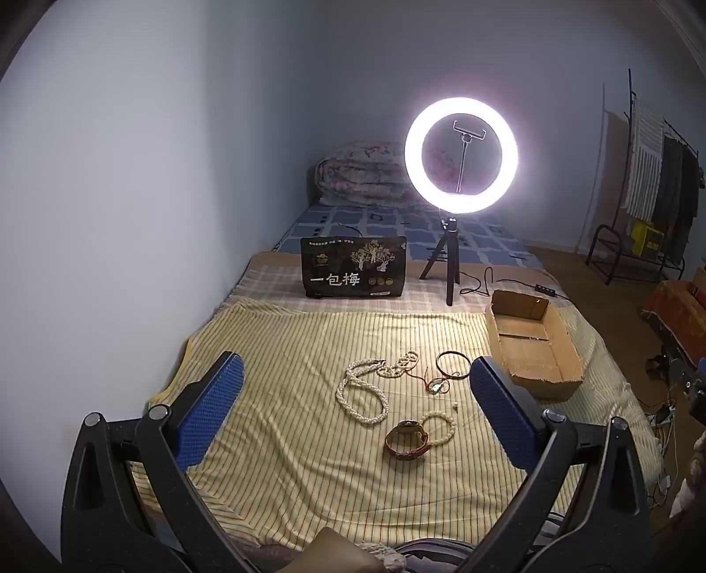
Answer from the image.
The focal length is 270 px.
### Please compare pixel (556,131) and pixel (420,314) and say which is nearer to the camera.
pixel (420,314)

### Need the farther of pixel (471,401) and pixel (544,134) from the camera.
pixel (544,134)

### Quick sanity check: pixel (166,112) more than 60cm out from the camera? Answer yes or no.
no

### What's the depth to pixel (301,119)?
106.1cm

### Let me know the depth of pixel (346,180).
129.9cm

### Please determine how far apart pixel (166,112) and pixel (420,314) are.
65.9cm

